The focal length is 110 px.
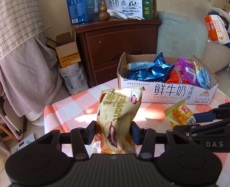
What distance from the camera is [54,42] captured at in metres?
0.68

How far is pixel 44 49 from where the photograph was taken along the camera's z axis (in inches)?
18.32

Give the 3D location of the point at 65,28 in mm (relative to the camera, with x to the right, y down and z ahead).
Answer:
(-375, -503, 691)

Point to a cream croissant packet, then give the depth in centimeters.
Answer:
(119, 110), 13.1 centimeters

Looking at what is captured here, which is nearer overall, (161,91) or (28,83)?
(161,91)

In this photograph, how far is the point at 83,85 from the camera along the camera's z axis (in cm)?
74.8

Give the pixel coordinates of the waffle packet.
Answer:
(179, 114)

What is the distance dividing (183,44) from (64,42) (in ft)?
2.53

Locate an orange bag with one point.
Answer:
(216, 29)

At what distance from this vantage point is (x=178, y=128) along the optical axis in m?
0.14

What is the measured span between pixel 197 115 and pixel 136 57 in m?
0.31

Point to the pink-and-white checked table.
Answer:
(79,107)

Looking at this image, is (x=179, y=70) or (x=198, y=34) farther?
(x=198, y=34)

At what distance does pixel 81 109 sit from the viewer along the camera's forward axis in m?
0.29

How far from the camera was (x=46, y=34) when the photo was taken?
0.65 metres

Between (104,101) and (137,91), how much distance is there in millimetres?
46

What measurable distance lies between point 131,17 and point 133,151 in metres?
0.57

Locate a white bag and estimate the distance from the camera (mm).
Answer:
(74,80), 693 mm

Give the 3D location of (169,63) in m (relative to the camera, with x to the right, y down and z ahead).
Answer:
(0.213, -0.119, 0.390)

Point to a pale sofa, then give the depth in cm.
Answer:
(182, 35), 44.6 cm

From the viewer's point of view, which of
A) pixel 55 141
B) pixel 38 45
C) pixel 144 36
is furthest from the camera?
pixel 144 36

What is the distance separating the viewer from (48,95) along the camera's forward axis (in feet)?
1.81

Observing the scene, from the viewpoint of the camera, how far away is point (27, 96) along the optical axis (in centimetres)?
43.9
